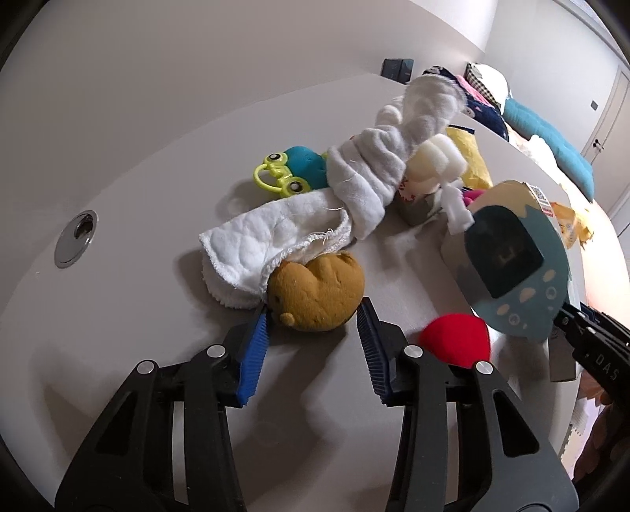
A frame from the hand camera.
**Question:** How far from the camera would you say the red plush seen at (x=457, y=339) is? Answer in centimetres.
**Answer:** 10.8 cm

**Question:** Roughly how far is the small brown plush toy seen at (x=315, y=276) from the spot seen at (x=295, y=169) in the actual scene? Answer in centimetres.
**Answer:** 8.3 cm

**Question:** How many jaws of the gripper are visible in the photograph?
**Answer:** Two jaws of the gripper are visible.

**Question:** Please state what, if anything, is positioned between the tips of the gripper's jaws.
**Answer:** A small brown plush toy is positioned between the tips of the jaws.

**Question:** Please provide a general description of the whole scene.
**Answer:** A black two-jawed gripper reaches over a pale, smooth tabletop on which several soft toys, a white cloth and a patterned container are gathered. In the background, there is a bed or couch with cushions, along with a pale wall and a door.

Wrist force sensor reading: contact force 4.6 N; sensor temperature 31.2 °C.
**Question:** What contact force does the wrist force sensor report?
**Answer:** The wrist force sensor reports a contact force of 4.6 N.

